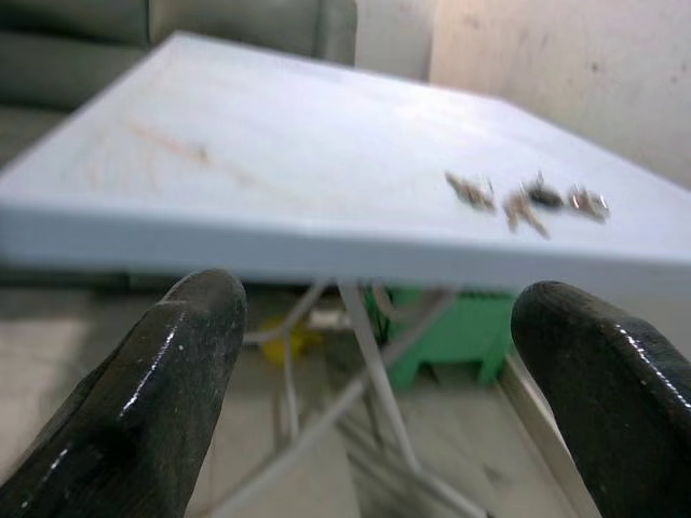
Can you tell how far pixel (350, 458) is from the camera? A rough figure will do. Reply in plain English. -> From where the picture was taken, pixel (350, 458) is about 96 cm away.
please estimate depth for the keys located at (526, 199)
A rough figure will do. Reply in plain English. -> From the lens, the keys located at (526, 199) is about 44 cm away.
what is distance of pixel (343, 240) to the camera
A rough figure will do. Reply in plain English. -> The distance from the camera to pixel (343, 240) is 30 cm.
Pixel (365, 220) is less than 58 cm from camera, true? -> yes
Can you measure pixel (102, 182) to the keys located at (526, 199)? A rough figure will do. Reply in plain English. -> The real-world distance between pixel (102, 182) and the keys located at (526, 199) is approximately 37 cm.
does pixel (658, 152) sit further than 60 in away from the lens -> no
